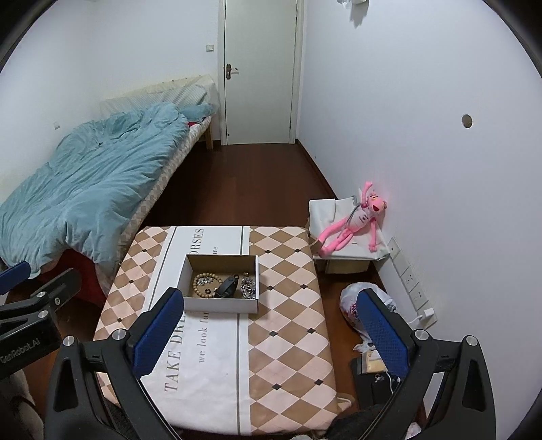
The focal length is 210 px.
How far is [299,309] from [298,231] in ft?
0.880

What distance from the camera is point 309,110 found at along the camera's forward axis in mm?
1882

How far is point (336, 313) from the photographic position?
89.3 centimetres

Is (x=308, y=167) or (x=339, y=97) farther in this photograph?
(x=308, y=167)

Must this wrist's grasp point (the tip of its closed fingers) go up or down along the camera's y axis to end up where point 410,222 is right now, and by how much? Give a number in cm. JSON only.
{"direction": "up", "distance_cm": 7.0}

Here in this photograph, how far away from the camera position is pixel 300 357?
1.225ft

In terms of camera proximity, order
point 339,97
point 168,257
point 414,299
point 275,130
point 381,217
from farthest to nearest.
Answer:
point 275,130 > point 339,97 > point 381,217 > point 414,299 > point 168,257

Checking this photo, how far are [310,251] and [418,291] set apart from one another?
51.4 cm

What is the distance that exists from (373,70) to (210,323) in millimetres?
1280

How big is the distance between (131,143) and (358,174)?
4.757 ft

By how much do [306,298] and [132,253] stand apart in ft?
1.755

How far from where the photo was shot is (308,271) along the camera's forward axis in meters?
0.542

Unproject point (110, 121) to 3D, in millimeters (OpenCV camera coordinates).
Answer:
(-1576, -1082, 1408)

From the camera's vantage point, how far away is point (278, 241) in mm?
623

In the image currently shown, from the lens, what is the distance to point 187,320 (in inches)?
16.66

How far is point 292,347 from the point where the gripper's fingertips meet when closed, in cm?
33.8

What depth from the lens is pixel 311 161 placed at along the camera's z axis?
2.012 metres

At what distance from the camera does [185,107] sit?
1765 mm

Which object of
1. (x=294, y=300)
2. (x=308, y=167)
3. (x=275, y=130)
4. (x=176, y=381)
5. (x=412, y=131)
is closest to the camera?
(x=176, y=381)

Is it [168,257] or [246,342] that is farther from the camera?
[168,257]

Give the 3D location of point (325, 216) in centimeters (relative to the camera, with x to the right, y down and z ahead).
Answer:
(30.6, -7.8, 112.1)

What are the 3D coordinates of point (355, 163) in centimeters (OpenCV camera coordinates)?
(52.2, -40.6, 115.1)

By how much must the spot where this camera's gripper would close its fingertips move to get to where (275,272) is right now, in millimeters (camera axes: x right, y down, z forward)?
(16, 73, 411)

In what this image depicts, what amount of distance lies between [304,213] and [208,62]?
199.4 centimetres

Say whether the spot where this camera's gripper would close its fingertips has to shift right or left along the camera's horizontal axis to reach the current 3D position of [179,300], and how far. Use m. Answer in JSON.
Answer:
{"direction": "left", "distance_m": 0.051}

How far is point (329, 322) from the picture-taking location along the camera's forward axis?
859 millimetres

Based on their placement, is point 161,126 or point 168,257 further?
point 161,126
